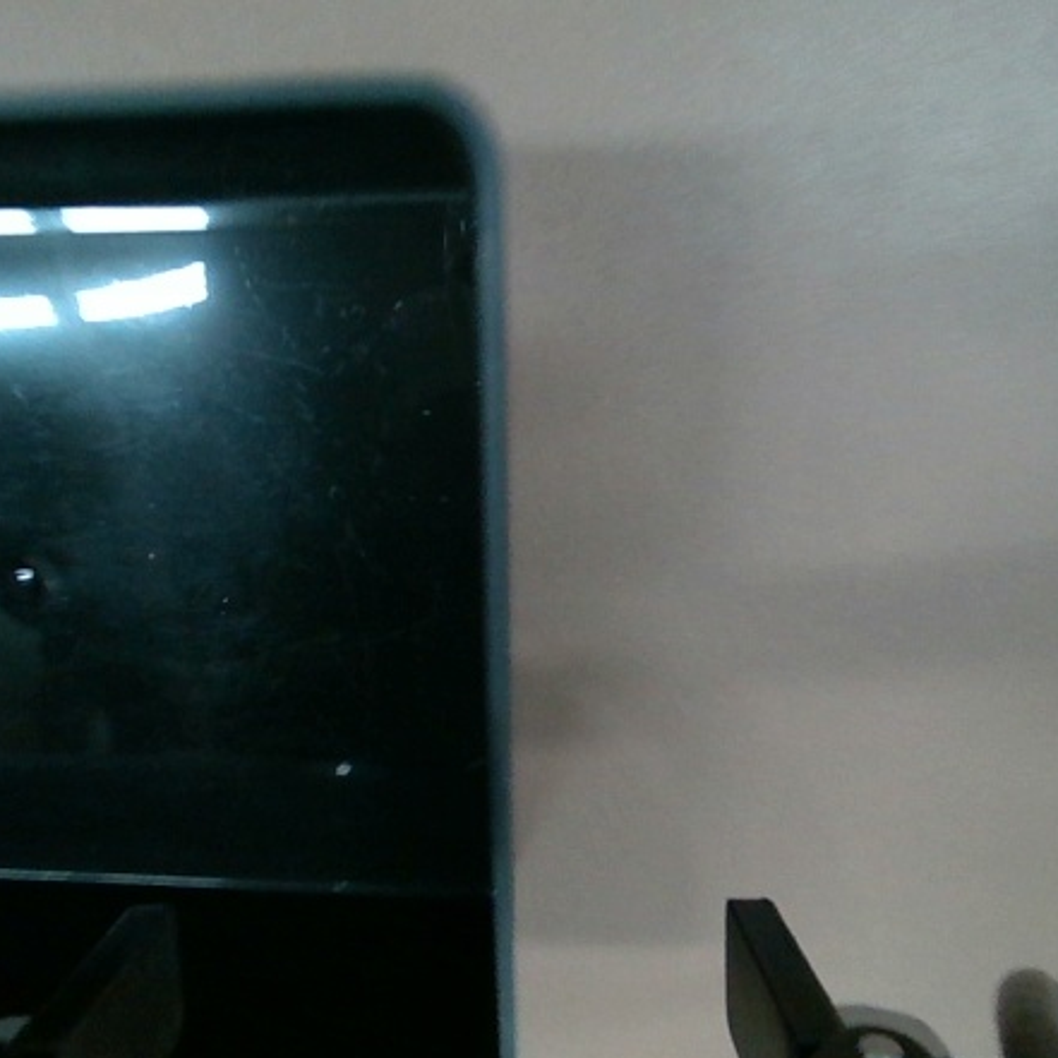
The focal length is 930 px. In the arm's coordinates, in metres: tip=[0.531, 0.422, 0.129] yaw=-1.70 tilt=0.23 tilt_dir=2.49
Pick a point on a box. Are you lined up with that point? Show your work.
Box: pixel (121, 397)
Going straight down, the gripper lands at: (523, 643)
Gap right in the picture ≈ -0.111 m
Gap up in the picture ≈ 0.077 m
Picture right, in the arm's axes = (cos(yaw), sin(yaw)) = (cos(-1.70), sin(-1.70)) = (-0.129, -0.992)
Picture up, in the arm's axes = (-sin(yaw), cos(yaw)) = (0.992, -0.129)
Move = gap right × picture right + gap up × picture up = -0.111 × (-0.129, -0.992) + 0.077 × (0.992, -0.129) = (0.091, 0.100) m
Target = tip + move = (0.531, 0.422) + (0.091, 0.100) = (0.622, 0.522) m
Distance to move = √(0.091² + 0.100²) = 0.135 m
Lined up (within 0.02 m)? 0.135 ≥ 0.02, so no
